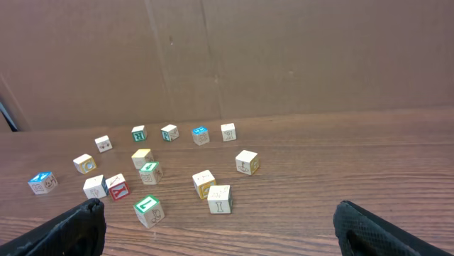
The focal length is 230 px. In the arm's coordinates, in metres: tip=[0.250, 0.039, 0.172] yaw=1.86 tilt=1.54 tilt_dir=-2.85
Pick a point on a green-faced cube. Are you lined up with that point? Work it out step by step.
Green-faced cube: pixel (150, 171)
Spot straight below the gripper: below the picture
Offset right in the picture ≈ -0.163 m
Offset up in the picture ≈ 0.268 m
Picture right, in the arm's axes = (cos(yaw), sin(yaw)) = (cos(1.86), sin(1.86)) = (-0.285, 0.958)
Picture up, in the arm's axes = (-sin(yaw), cos(yaw)) = (-0.958, -0.285)
Move = offset right · picture right + offset up · picture up = -0.163 · (-0.285, 0.958) + 0.268 · (-0.958, -0.285) = (-0.210, -0.233) m
New position = tip + move = (0.250, 0.039) + (-0.210, -0.233) = (0.040, -0.194) m
Distance to move = √((-0.210)² + (-0.233)²) = 0.314 m
Lined up (within 0.02 m)? 0.314 ≥ 0.02, so no
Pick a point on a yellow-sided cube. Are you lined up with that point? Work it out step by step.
Yellow-sided cube: pixel (203, 180)
Spot straight below the gripper: below the picture
Offset right in the picture ≈ -0.060 m
Offset up in the picture ≈ 0.223 m
Picture right, in the arm's axes = (cos(yaw), sin(yaw)) = (cos(1.86), sin(1.86)) = (-0.285, 0.958)
Picture up, in the arm's axes = (-sin(yaw), cos(yaw)) = (-0.958, -0.285)
Move = offset right · picture right + offset up · picture up = -0.060 · (-0.285, 0.958) + 0.223 · (-0.958, -0.285) = (-0.197, -0.121) m
New position = tip + move = (0.250, 0.039) + (-0.197, -0.121) = (0.053, -0.082) m
Distance to move = √((-0.197)² + (-0.121)²) = 0.231 m
Lined up (within 0.02 m)? 0.231 ≥ 0.02, so no
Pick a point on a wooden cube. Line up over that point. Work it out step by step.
Wooden cube: pixel (149, 207)
Spot straight below the gripper: below the picture
Offset right in the picture ≈ -0.136 m
Offset up in the picture ≈ 0.176 m
Picture right, in the arm's axes = (cos(yaw), sin(yaw)) = (cos(1.86), sin(1.86)) = (-0.285, 0.958)
Picture up, in the arm's axes = (-sin(yaw), cos(yaw)) = (-0.958, -0.285)
Move = offset right · picture right + offset up · picture up = -0.136 · (-0.285, 0.958) + 0.176 · (-0.958, -0.285) = (-0.130, -0.180) m
New position = tip + move = (0.250, 0.039) + (-0.130, -0.180) = (0.120, -0.141) m
Distance to move = √((-0.130)² + (-0.180)²) = 0.222 m
Lined up already (within 0.02 m)? 0.222 ≥ 0.02, so no
